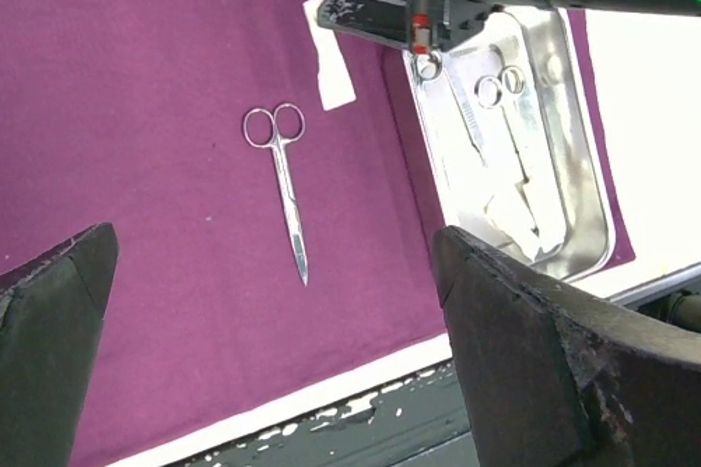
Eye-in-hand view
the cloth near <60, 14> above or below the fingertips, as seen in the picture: above
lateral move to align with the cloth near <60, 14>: left 14 centimetres
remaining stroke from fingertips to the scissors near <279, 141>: 20 centimetres
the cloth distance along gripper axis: 23 centimetres
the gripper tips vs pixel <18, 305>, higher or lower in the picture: higher
